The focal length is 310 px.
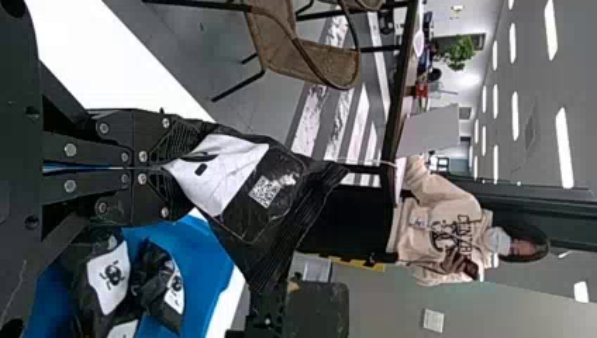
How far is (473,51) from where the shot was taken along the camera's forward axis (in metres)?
7.994

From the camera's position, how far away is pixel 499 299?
2.062 m

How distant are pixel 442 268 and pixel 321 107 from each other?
1.977m

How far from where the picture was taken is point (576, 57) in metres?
4.088

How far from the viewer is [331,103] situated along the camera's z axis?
3393mm

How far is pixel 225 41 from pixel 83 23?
1.481 metres

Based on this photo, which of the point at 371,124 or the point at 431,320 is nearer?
the point at 431,320

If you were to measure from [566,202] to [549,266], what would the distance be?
3.014 meters

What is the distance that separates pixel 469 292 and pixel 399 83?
5.362 feet

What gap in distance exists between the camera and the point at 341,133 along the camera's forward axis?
376.3 cm

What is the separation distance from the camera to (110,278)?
349 mm

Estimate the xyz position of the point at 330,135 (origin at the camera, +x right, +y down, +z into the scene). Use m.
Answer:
(0.349, -0.357, 3.411)

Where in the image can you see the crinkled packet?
(248,224)

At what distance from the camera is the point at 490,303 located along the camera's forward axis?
207.6 cm

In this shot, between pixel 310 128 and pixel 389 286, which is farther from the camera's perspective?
pixel 310 128

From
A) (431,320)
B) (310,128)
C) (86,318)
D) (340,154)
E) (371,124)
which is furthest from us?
(371,124)

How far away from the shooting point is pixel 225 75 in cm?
172.2

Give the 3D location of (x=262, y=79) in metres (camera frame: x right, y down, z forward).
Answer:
(-0.249, -0.607, 2.091)
